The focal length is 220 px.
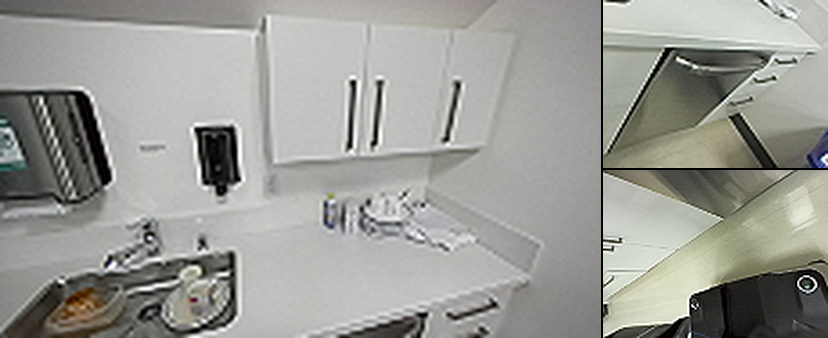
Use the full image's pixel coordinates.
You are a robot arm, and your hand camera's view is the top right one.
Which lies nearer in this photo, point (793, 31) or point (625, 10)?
point (625, 10)

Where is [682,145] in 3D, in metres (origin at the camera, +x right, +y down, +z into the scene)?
(-0.227, 0.421, 1.446)

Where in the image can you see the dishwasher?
(687, 95)

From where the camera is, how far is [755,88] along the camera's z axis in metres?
1.47

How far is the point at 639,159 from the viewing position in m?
1.21

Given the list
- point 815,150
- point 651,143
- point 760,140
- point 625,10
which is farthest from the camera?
point 760,140

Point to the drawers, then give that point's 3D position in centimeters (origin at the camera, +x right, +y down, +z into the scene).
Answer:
[753, 79], at (21.3, -2.7, 126.6)

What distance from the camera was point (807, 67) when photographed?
1451mm

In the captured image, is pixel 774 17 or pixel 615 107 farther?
pixel 774 17

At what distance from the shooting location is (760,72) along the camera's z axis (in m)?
1.22

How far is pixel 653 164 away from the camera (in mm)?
1238

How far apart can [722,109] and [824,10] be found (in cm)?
86.1

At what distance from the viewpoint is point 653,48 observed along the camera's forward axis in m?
0.58

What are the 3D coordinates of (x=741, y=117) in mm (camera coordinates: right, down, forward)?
(210, 275, 1811)

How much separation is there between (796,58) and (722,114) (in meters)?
0.65

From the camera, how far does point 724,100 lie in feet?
4.36

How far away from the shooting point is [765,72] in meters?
1.27

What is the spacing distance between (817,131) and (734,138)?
0.61m

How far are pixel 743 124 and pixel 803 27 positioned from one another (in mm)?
837
